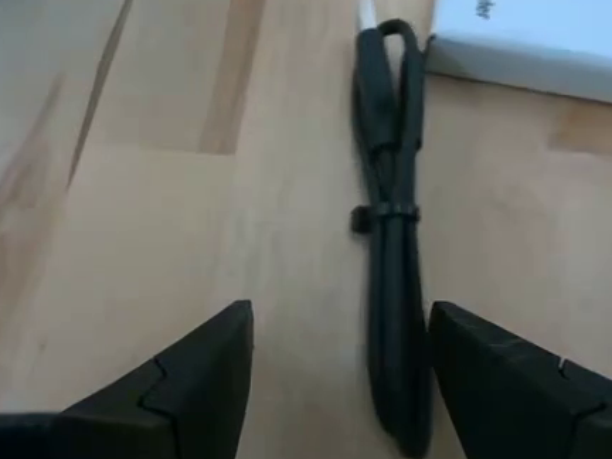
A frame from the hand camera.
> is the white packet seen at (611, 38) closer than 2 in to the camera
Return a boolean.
false
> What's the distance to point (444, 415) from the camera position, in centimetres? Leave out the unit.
10.4
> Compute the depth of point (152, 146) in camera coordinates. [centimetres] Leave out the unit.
13.0
